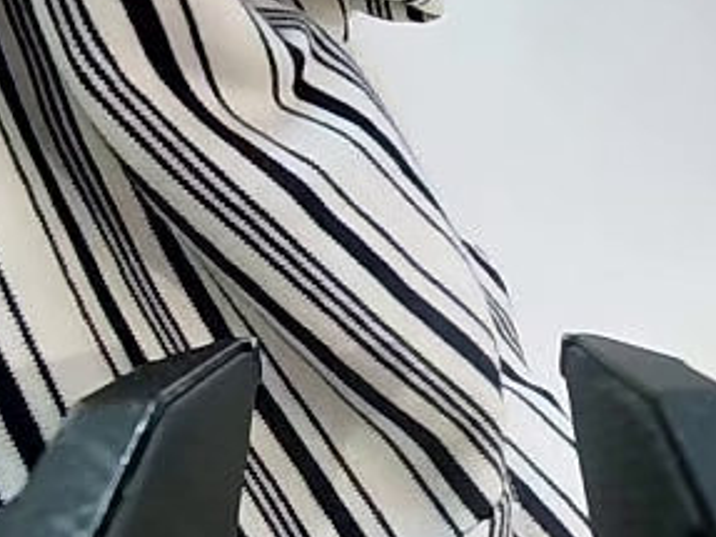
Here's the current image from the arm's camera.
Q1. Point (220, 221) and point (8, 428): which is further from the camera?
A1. point (220, 221)

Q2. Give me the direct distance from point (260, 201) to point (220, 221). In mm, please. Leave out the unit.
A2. 7

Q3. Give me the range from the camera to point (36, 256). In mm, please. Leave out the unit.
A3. 114

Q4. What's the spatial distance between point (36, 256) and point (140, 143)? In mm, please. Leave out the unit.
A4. 23

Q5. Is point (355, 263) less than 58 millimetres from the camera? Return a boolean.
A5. False

